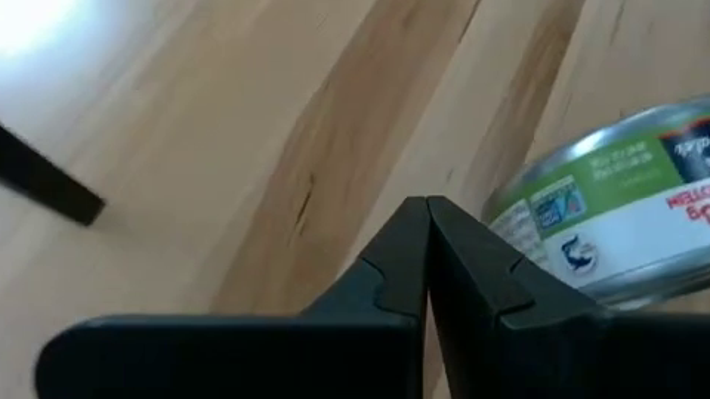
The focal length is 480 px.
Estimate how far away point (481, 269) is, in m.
0.07
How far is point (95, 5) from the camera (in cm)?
21.8
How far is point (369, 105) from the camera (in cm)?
19.7
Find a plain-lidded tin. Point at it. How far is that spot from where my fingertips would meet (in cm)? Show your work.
Where the fingertips would meet: at (430, 221), depth ≈ 11.0 cm
Plain-lidded tin: at (690, 198), depth ≈ 9.3 cm
Forward = object depth - fingertip depth = 9.3 - 11.0 = -1.7 cm
Right of the fingertips ≈ 4.9 cm
Down from the fingertips ≈ -0.7 cm
Distance = √(forward² + right² + down²) = √((-1.7)² + 4.9² + (-0.7)²) = 5.2 cm
